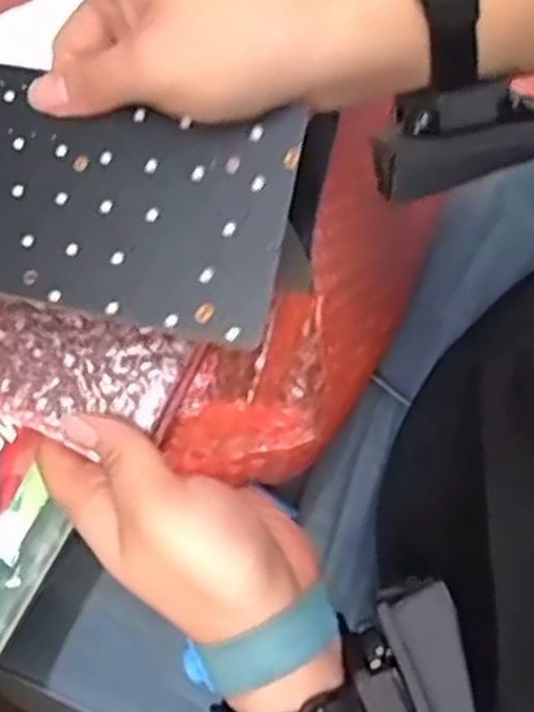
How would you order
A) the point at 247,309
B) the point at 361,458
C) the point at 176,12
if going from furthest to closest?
the point at 361,458, the point at 247,309, the point at 176,12

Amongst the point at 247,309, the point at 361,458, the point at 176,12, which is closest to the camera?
the point at 176,12

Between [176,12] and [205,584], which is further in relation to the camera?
[205,584]

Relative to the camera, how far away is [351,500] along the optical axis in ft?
1.68

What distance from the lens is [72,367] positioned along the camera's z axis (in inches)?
13.78

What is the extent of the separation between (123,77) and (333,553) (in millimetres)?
317

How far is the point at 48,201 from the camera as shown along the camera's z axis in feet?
1.04

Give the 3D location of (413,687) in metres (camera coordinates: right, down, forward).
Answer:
(0.051, 0.116, 0.317)

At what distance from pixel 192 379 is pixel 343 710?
0.14m

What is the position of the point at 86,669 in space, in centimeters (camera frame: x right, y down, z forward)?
(-11.6, 19.8, 55.0)

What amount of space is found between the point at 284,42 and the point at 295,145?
3.9 cm

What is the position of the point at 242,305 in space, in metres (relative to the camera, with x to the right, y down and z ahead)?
(-0.009, -0.019, 0.306)

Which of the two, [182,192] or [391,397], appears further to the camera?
[391,397]

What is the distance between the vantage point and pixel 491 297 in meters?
0.52

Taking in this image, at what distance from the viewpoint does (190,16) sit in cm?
27.7

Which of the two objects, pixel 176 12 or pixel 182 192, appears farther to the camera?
pixel 182 192

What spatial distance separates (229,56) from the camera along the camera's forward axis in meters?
0.28

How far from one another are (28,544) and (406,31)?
26.9 centimetres

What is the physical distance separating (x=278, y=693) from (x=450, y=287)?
304 mm

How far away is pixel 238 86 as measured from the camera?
0.29 metres

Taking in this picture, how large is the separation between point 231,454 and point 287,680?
0.09m

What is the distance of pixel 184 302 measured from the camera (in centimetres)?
30.8

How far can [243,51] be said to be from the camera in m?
0.28
